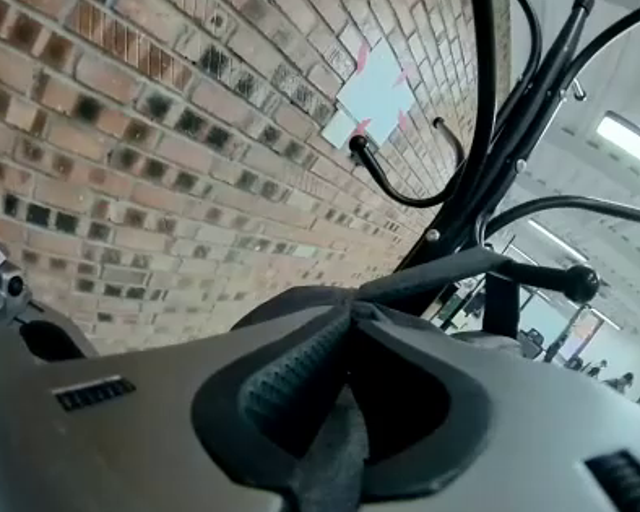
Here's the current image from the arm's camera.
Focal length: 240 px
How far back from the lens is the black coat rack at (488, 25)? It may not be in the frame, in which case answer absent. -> 8.5 centimetres
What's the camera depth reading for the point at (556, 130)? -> 149.6 centimetres
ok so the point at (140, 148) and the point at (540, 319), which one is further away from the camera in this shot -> The point at (540, 319)
